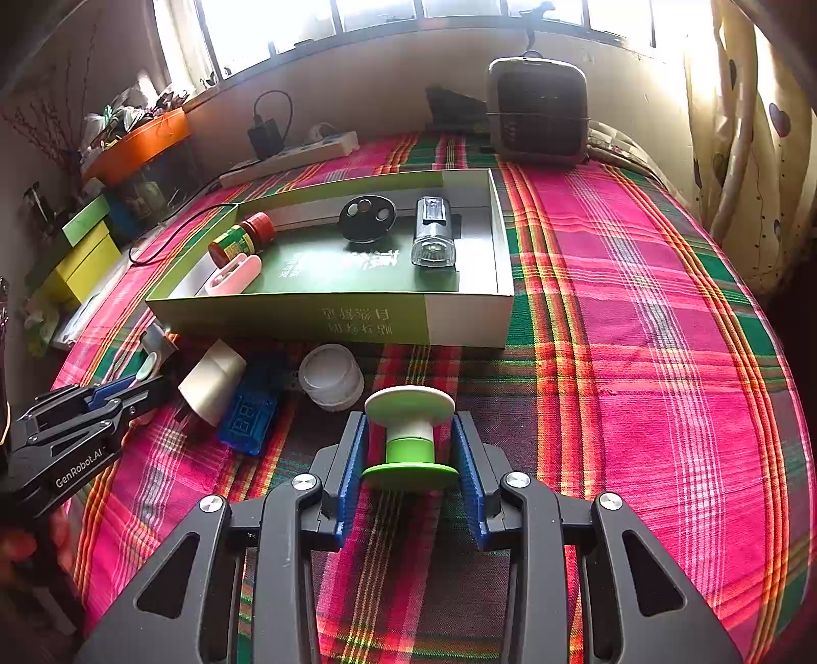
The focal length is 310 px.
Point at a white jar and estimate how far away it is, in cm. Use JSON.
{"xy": [332, 376], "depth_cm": 13.4}
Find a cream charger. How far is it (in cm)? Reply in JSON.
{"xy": [212, 381], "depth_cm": 14.0}
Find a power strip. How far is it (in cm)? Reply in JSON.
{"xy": [291, 156], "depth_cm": 41.4}
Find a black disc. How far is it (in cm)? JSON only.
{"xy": [368, 217], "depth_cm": 21.8}
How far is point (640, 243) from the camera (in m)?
0.19
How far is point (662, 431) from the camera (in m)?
0.10
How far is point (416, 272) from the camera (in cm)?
19.3
